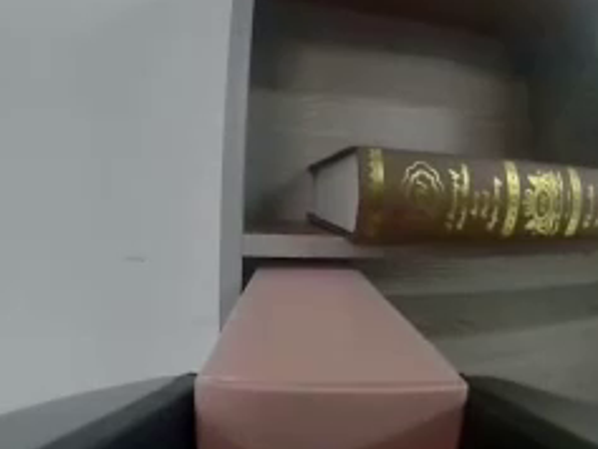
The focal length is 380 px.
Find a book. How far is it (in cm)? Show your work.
Pixel: (505, 198)
Opposite edges: (483, 160), (483, 243)
Size in pixels = 243 - 160 = 83 px
Actual size: about 4.4 cm
Distance = focal length * actual size / size in pixels = 380 * 4.4 / 83 = 20.1 cm
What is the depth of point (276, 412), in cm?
6.5
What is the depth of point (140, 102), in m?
0.314
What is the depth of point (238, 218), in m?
0.186
